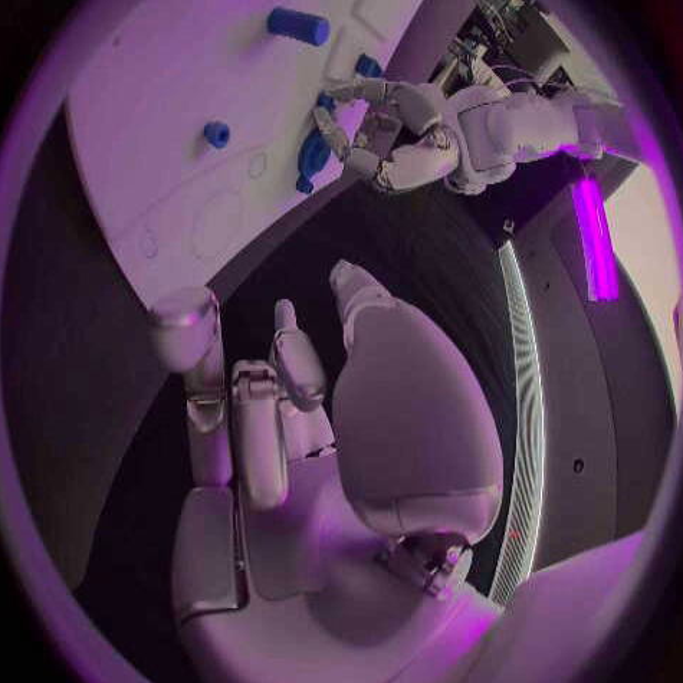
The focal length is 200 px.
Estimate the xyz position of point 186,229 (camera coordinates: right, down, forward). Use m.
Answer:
(-0.124, -0.072, 0.114)

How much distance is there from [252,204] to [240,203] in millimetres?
21

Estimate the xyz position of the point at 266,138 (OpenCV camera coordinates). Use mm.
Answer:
(-68, -150, 132)

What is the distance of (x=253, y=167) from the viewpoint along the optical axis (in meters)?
0.143

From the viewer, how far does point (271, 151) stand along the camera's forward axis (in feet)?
0.487

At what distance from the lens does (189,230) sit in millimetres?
118

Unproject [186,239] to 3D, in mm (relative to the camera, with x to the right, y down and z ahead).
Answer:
(-128, -68, 120)

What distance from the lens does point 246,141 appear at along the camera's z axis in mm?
115

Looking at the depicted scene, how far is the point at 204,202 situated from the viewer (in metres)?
0.117

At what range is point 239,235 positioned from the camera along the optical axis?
0.189 meters

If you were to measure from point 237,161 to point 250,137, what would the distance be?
2.0 cm

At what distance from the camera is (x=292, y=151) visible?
17.8cm

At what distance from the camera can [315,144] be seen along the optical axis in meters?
0.189

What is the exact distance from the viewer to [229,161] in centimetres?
11.4
